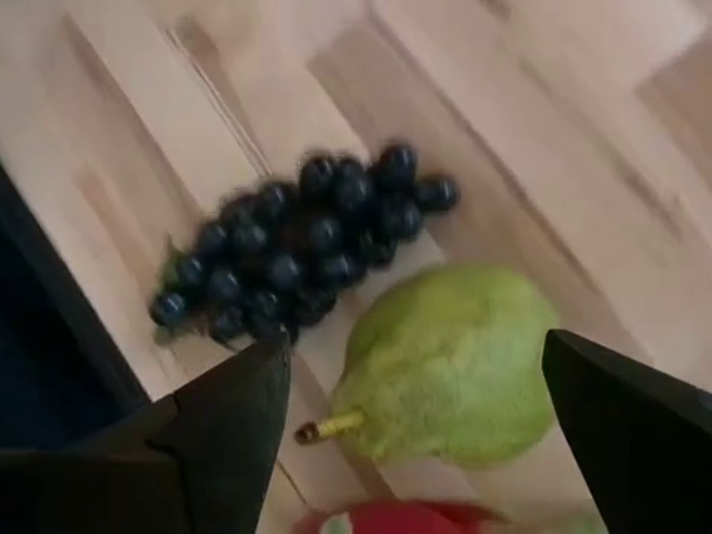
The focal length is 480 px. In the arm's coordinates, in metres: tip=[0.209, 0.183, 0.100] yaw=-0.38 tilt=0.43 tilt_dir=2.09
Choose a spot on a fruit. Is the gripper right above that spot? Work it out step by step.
Fruit: at (436, 193)
Where the gripper would land: (466, 307)
Offset right in the picture ≈ -0.017 m
Offset up in the picture ≈ 0.040 m
Picture right, in the arm's axes = (cos(yaw), sin(yaw)) = (cos(-0.38), sin(-0.38)) = (0.929, -0.371)
Picture up, in the arm's axes = (-sin(yaw), cos(yaw)) = (0.371, 0.929)
Move = offset right * picture right + offset up * picture up = -0.017 * (0.929, -0.371) + 0.040 * (0.371, 0.929) = (-0.001, 0.043) m
New position = tip + move = (0.209, 0.183) + (-0.001, 0.043) = (0.208, 0.226) m
Distance to move = sqrt((-0.001)^2 + 0.043^2) = 0.043 m
Lined up (within 0.02 m)? 0.043 >= 0.02, so no
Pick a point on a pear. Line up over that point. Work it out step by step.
Pear: at (439, 393)
Where the gripper would land: (466, 307)
Offset right in the picture ≈ -0.005 m
Offset up in the picture ≈ -0.023 m
Picture right, in the arm's axes = (cos(yaw), sin(yaw)) = (cos(-0.38), sin(-0.38)) = (0.929, -0.371)
Picture up, in the arm's axes = (-sin(yaw), cos(yaw)) = (0.371, 0.929)
Move = offset right * picture right + offset up * picture up = -0.005 * (0.929, -0.371) + (-0.023) * (0.371, 0.929) = (-0.013, -0.020) m
New position = tip + move = (0.209, 0.183) + (-0.013, -0.020) = (0.196, 0.163) m
Distance to move = sqrt((-0.013)^2 + (-0.020)^2) = 0.024 m
Lined up to begin with (within 0.02 m)? 0.024 >= 0.02, so no
